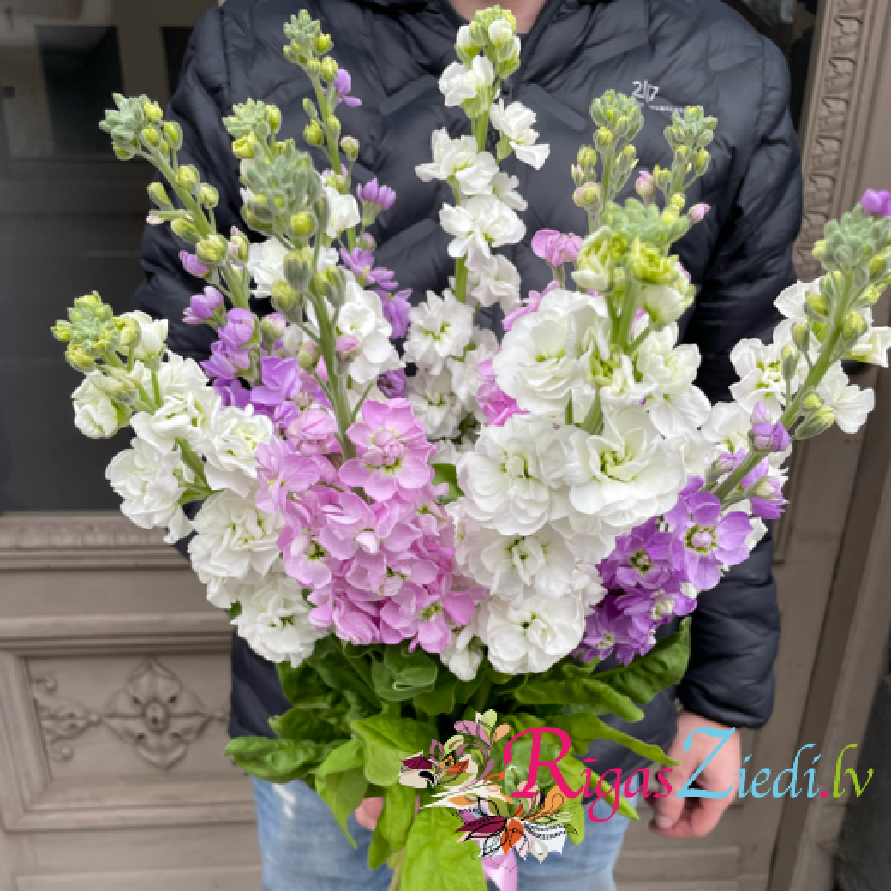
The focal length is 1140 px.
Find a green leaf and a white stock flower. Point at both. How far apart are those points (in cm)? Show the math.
Green leaf: at (603, 732), depth ≈ 63.6 cm
White stock flower: at (624, 472), depth ≈ 49.8 cm
Offset in the image plane ≈ 14.9 cm
Depth offset = 63.6 − 49.8 = 13.8 cm
Total distance = √(offset in the image plane² + depth offset²) = √(14.9² + 13.8²) = 20.3 cm
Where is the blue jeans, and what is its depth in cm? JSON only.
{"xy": [346, 869], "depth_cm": 100.8}
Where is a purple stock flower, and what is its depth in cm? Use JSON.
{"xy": [706, 535], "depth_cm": 55.9}
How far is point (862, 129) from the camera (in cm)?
107.3
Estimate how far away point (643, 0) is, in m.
0.86
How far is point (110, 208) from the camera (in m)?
1.11
